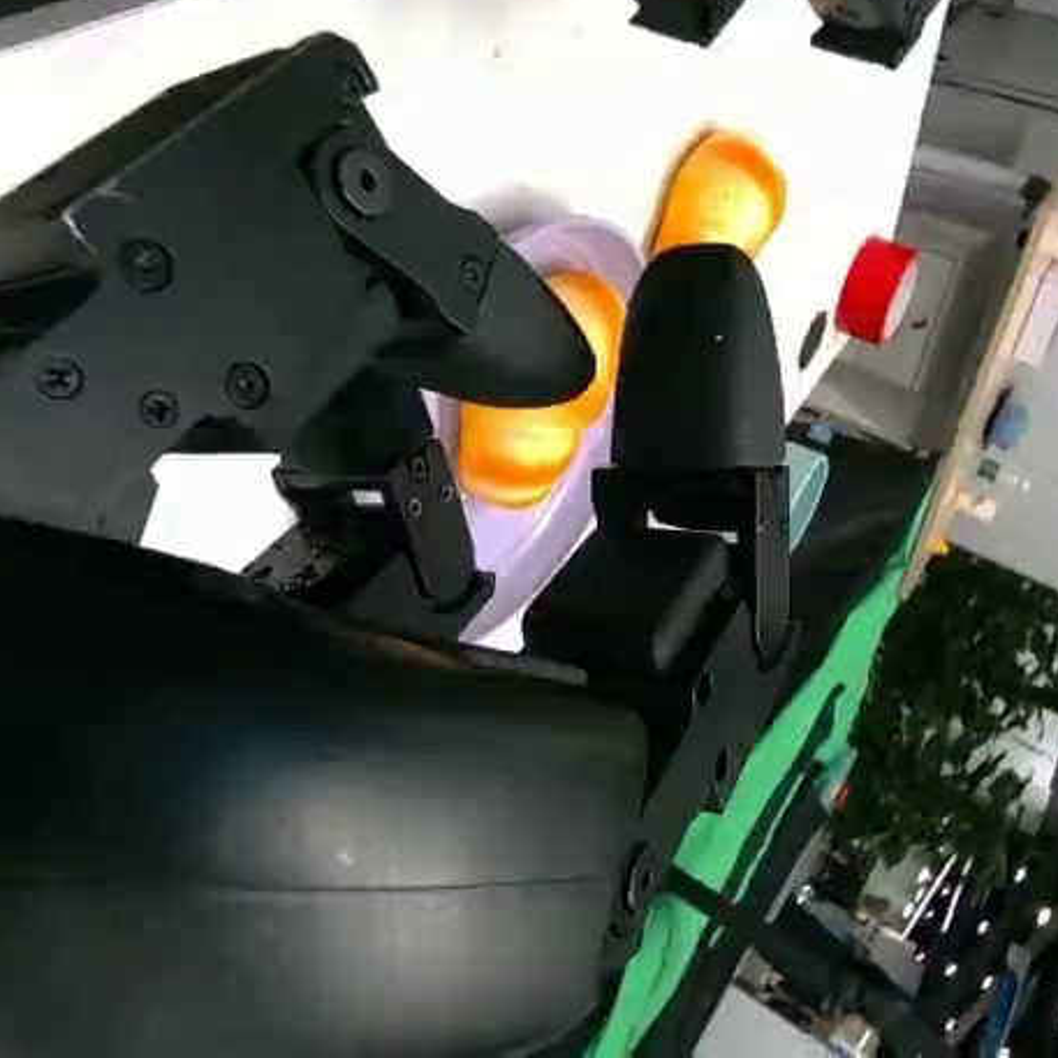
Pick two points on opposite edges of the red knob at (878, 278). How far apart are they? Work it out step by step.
Physical size ≈ 9.5 cm
Edges: (856, 339), (893, 242)
Apparent size = sqrt((893 - 856)^2 + (339 - 242)^2) = 104 px
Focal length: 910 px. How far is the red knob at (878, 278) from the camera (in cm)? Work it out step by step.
Distance from the camera = focal length * physical size / apparent size = 910 * 9.5 / 104 = 83.1 cm
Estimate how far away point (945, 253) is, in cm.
222.0
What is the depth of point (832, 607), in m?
1.10
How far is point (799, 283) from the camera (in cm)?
72.1
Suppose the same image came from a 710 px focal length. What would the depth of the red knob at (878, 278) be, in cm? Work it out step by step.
Distance from the camera = focal length * physical size / apparent size = 710 * 9.5 / 104 = 64.9 cm
